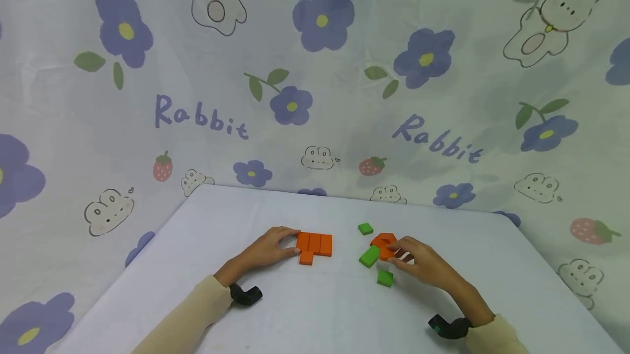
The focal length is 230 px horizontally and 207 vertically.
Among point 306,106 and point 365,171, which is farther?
point 365,171

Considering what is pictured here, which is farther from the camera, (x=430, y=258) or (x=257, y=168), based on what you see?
(x=257, y=168)

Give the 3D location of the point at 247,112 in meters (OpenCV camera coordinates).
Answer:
(-0.186, -0.181, 0.576)

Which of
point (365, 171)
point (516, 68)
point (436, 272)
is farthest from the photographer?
point (365, 171)

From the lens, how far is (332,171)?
67.8cm

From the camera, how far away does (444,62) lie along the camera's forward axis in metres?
0.47

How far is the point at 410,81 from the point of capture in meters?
0.49

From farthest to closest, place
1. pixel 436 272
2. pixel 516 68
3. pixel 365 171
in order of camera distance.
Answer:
pixel 365 171, pixel 516 68, pixel 436 272

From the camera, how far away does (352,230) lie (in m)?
0.62

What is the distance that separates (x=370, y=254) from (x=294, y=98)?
1.488ft

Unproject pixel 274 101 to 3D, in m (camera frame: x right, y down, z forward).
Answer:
(-0.112, -0.203, 0.557)

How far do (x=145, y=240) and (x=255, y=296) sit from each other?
0.31 m

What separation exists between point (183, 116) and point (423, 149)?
62.3cm

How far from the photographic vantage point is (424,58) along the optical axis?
0.46 metres

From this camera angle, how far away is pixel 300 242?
1.843ft

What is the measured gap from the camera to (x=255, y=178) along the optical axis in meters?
0.72

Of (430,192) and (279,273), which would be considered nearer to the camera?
(279,273)

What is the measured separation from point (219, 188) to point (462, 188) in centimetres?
75.6

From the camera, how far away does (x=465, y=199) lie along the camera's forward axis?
706mm

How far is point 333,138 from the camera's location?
607 mm

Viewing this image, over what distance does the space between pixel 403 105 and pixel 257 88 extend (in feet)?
1.12

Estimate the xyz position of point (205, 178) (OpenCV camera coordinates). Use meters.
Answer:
(-0.368, 0.007, 0.730)

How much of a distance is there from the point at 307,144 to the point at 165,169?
14.27 inches
